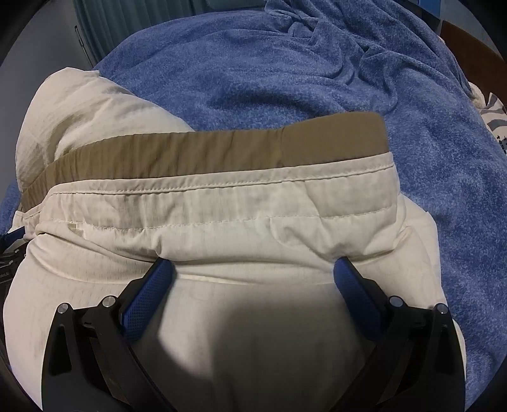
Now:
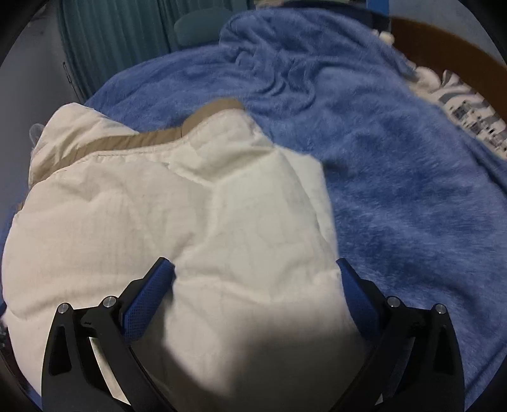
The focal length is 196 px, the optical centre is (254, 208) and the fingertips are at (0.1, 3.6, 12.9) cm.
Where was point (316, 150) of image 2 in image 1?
[422, 190]
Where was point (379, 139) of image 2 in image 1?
[478, 193]
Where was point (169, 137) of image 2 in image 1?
[259, 156]
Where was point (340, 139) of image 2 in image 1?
[442, 181]
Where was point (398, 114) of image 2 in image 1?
[495, 169]
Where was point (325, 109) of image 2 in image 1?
[424, 129]
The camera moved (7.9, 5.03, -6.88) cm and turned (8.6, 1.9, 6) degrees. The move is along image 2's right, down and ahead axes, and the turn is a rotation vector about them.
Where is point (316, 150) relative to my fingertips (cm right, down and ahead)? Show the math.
In image 1: (422, 190)
Lens distortion: too large to triangulate
Depth ≈ 19.9 cm
Right of the camera ≈ 6.8 cm
Down from the camera ≈ -6.3 cm
From the fingertips = (right, down, depth) - fingertips = (6.8, -6.3, 19.9) - (0.1, 3.6, 12.9) = (6.7, -9.9, 7.0) cm
Between the fingers? no
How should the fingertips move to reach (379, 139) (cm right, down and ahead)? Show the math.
In image 1: (478, 193)
Lens distortion: too large to triangulate
Depth ≈ 16.9 cm
Right of the camera ≈ 13.5 cm
Down from the camera ≈ -7.4 cm
From the fingertips = (right, down, depth) - fingertips = (13.5, -7.4, 16.9) - (0.1, 3.6, 12.9) = (13.4, -11.0, 4.0) cm
Between the fingers? no
